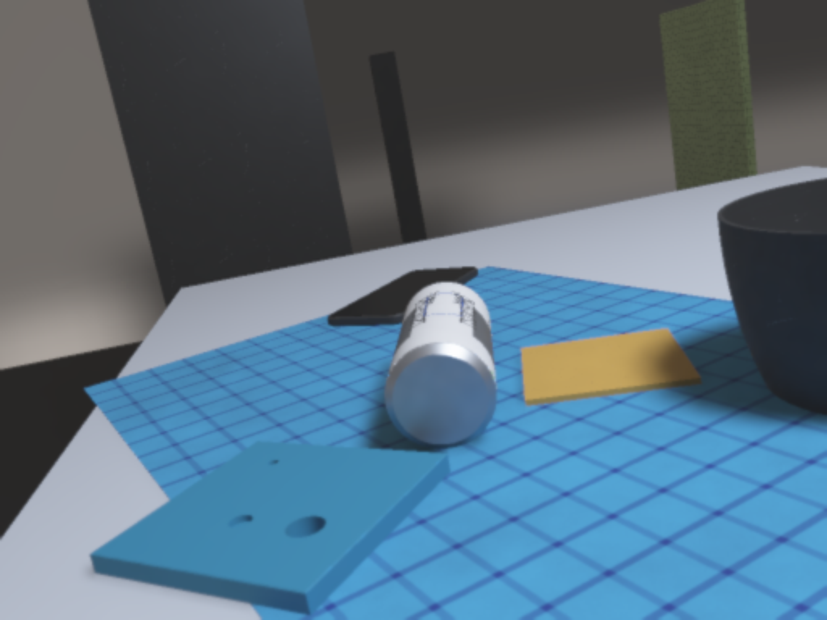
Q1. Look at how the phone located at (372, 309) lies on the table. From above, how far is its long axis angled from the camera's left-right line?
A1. About 61 degrees

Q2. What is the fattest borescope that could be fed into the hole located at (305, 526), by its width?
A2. About 1.7 centimeters

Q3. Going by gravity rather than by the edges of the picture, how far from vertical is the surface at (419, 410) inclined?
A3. About 0 degrees

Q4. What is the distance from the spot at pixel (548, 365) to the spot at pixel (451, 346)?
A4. About 11.1 centimeters

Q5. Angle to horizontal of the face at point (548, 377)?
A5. About 0 degrees

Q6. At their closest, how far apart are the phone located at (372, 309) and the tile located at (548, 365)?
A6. About 14.2 centimeters

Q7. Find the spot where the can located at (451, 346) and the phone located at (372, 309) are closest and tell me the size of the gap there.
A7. About 11.5 centimeters

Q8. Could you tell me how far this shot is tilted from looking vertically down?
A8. About 76 degrees

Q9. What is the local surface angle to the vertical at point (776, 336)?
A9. About 11 degrees

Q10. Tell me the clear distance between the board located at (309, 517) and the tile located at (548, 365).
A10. About 7.6 centimeters

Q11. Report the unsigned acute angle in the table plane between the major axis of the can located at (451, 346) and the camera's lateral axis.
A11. About 86 degrees

